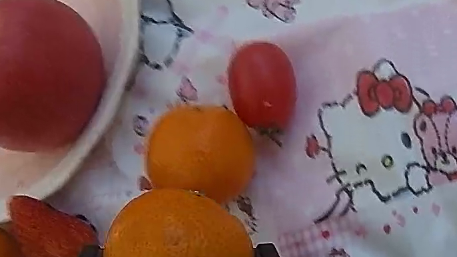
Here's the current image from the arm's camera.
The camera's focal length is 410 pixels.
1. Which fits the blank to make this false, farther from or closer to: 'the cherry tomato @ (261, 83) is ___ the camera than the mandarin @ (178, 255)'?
Closer to
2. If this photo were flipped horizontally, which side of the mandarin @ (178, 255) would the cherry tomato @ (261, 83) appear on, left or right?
Left
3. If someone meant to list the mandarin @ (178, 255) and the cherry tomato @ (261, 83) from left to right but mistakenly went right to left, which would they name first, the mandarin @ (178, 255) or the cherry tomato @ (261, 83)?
The cherry tomato
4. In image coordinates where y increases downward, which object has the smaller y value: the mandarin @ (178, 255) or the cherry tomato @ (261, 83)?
The cherry tomato
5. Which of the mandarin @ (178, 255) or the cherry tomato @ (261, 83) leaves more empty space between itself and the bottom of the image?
The cherry tomato
